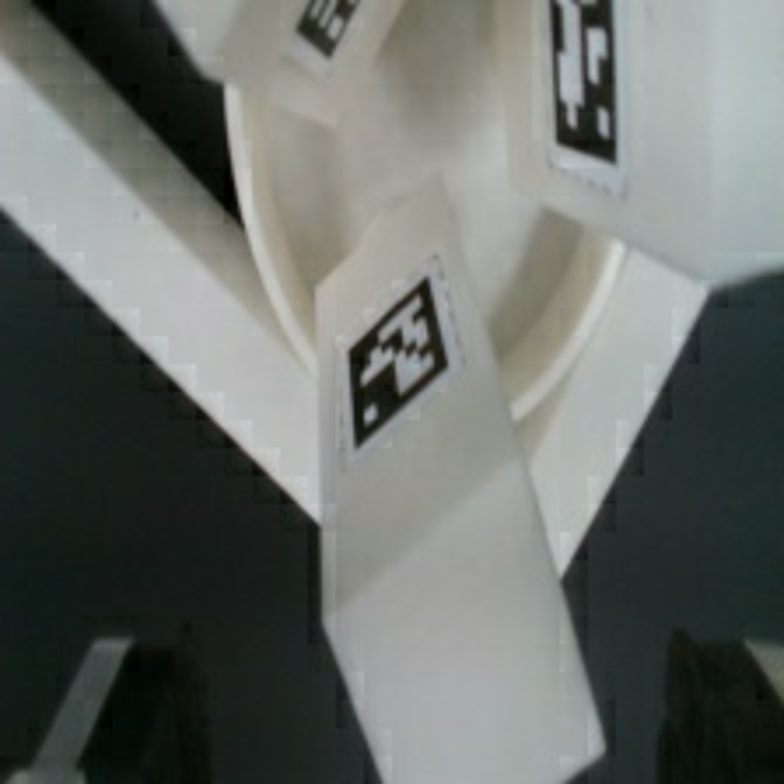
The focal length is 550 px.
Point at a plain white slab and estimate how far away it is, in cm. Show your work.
Pixel: (446, 617)
Edges: (322, 531), (527, 474)
Size in pixels = √((527 - 322)² + (531 - 474)²) = 213 px
True size ≈ 3.7 cm
Distance = focal length · true size / size in pixels = 550 · 3.7 / 213 = 9.6 cm
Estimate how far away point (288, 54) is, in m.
0.092
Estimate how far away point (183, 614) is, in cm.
19.8
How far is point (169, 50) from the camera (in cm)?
15.8
